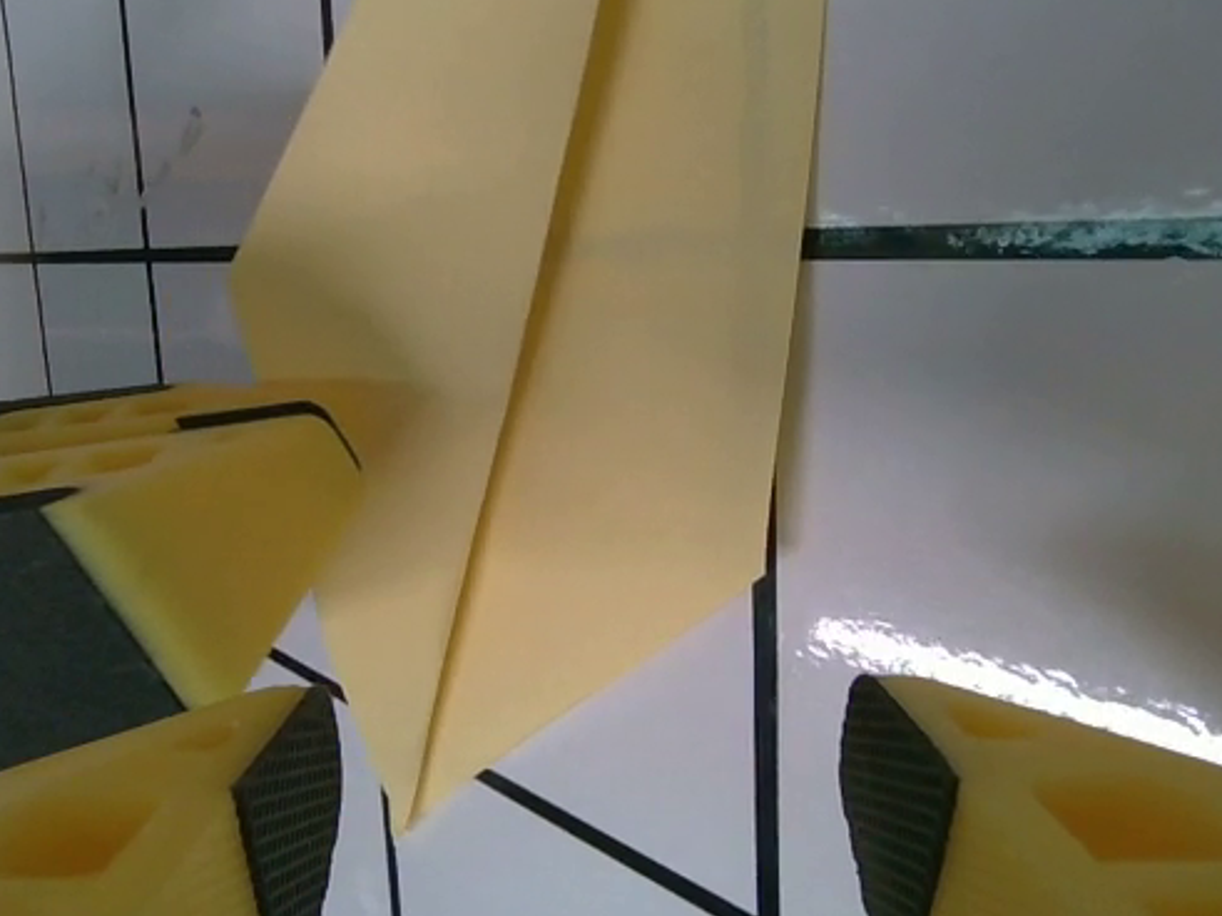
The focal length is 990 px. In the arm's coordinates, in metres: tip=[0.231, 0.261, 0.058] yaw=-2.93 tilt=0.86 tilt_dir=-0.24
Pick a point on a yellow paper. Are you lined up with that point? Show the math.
Yellow paper: at (389, 257)
Spot straight below the gripper: (854, 602)
Offset right in the picture ≈ -0.083 m
Offset up in the picture ≈ 0.044 m
Picture right, in the arm's axes = (cos(yaw), sin(yaw)) = (cos(-2.93), sin(-2.93)) = (-0.978, -0.210)
Picture up, in the arm's axes = (-sin(yaw), cos(yaw)) = (0.210, -0.978)
Move = offset right × picture right + offset up × picture up = -0.083 × (-0.978, -0.210) + 0.044 × (0.210, -0.978) = (0.090, -0.026) m
Goal = tip + move = (0.231, 0.261) + (0.090, -0.026) = (0.321, 0.235) m
Distance to move = √(0.090² + (-0.026)²) = 0.094 m
Lined up (within 0.02 m)? 0.094 ≥ 0.02, so no
